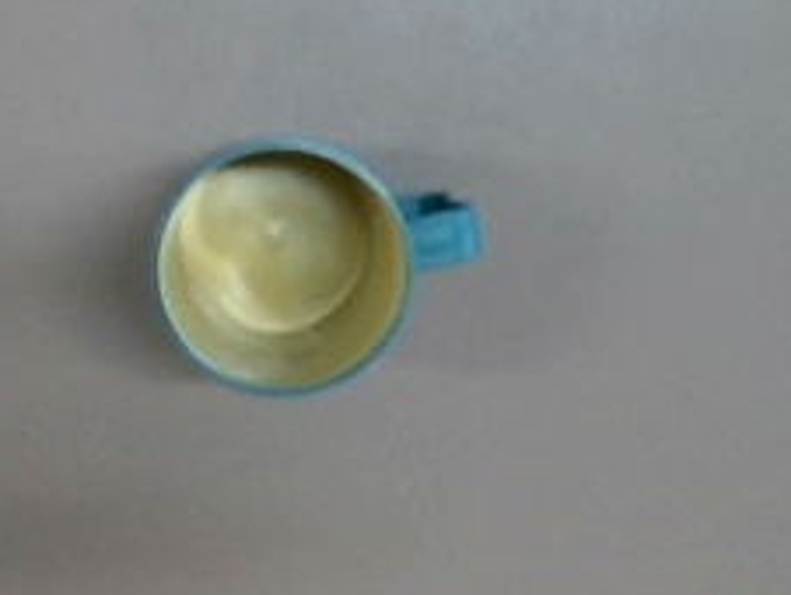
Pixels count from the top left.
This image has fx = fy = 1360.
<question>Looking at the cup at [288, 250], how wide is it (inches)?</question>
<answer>approximately 3.7 inches</answer>
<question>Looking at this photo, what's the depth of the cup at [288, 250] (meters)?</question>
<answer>approximately 0.516 meters</answer>
